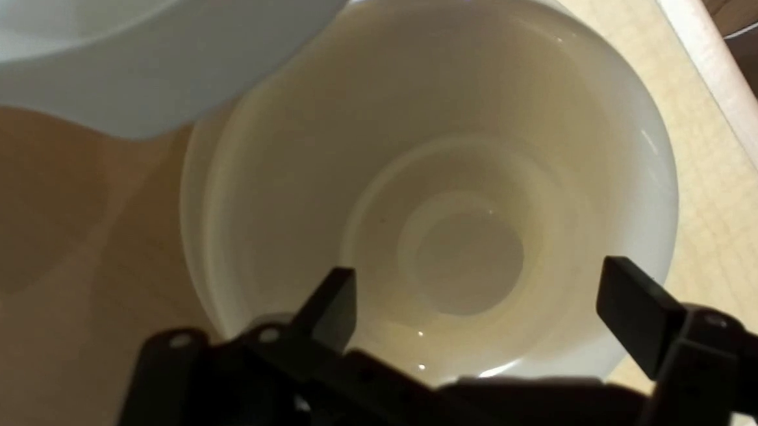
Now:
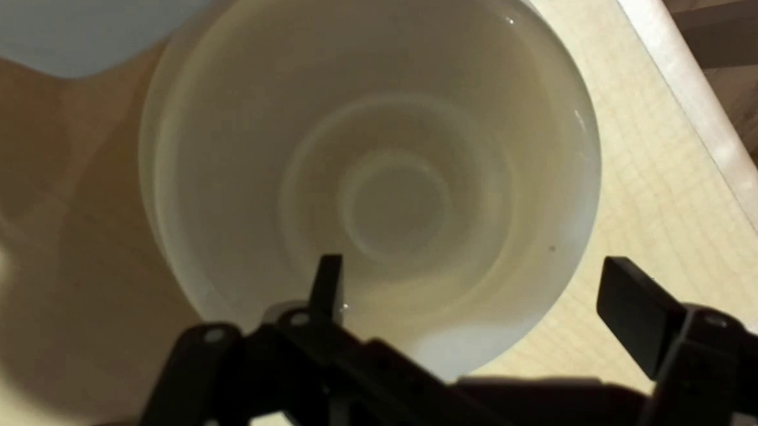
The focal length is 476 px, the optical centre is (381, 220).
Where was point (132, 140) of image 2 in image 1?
[172, 187]
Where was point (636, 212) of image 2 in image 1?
[693, 253]
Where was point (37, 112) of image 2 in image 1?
[75, 159]
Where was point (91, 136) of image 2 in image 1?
[130, 183]
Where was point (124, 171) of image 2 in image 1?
[163, 219]
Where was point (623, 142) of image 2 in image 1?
[681, 180]
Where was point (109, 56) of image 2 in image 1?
[179, 117]
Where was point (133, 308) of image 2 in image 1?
hidden
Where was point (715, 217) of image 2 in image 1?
out of view
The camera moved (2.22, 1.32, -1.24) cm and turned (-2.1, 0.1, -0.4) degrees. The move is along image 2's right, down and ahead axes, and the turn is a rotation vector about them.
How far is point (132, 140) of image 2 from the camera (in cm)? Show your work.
Same point in image 1: (172, 187)
Lens distortion: small
Without the rotation = (172, 187) rotated by (2.1, -0.1, 0.4) degrees = (171, 168)
Disparity in x = 171 − 132 = 39 px
Pixels from centre = 171 − 381 = -210 px
Depth = (focal length × move right − pixels from centre × move ahead) ÷ disparity = (476 × 2.22 − (-210) × (-1.24)) ÷ 39 = (1056.72 − 260.4) ÷ 39 = 796.32 ÷ 39 = 20.4 cm
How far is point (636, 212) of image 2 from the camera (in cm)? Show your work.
Same point in image 1: (693, 253)
Lens distortion: small
Without the rotation = (693, 253) rotated by (2.1, -0.1, 0.4) degrees = (691, 238)
Disparity in x = 691 − 636 = 55 px
Pixels from centre = 691 − 381 = 310 px
Depth = (focal length × move right − pixels from centre × move ahead) ÷ disparity = (476 × 2.22 − 310 × (-1.24)) ÷ 55 = (1056.72 − (-384.4)) ÷ 55 = 1441.12 ÷ 55 = 26.2 cm
